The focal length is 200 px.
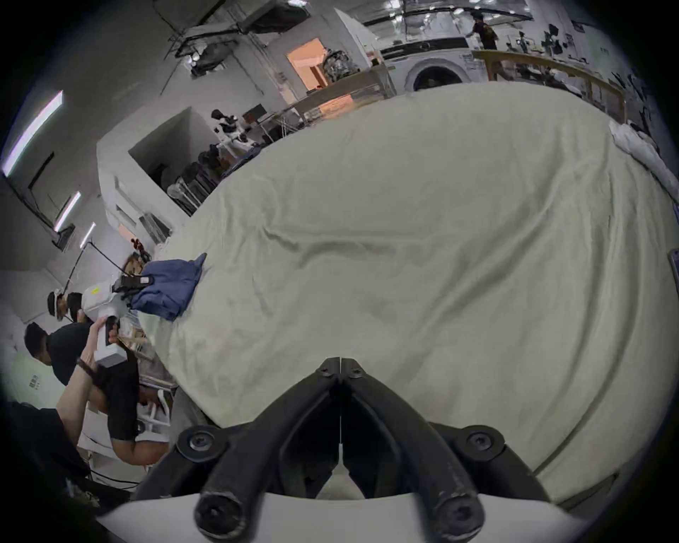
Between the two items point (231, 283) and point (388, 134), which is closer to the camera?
point (231, 283)

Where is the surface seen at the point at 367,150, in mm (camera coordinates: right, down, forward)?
(56, -245, 355)

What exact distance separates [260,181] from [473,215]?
58.4 centimetres

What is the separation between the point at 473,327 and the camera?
12.8cm

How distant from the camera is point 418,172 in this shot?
24.9 centimetres

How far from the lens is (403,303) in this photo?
0.167 m

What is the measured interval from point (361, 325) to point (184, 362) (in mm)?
332

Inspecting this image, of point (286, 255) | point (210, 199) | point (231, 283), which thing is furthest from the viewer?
point (210, 199)

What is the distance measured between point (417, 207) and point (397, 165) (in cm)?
11.3

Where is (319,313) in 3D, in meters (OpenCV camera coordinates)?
(-0.020, 0.042, 0.201)

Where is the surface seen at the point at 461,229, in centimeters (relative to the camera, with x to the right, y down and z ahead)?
(12.1, -4.2, 17.4)

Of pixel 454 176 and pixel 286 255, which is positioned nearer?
pixel 454 176

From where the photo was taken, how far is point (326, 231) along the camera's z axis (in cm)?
26.4

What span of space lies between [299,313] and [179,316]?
37.3cm

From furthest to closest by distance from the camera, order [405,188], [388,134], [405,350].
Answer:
[388,134], [405,188], [405,350]

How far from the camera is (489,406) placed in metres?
0.092

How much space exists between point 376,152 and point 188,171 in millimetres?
5031

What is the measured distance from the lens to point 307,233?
280 millimetres

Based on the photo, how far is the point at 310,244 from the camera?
0.263 meters

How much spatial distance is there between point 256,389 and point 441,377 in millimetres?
183

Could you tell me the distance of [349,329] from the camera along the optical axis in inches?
7.00

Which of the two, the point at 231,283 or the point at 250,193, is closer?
the point at 231,283

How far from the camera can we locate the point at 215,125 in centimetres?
348.0
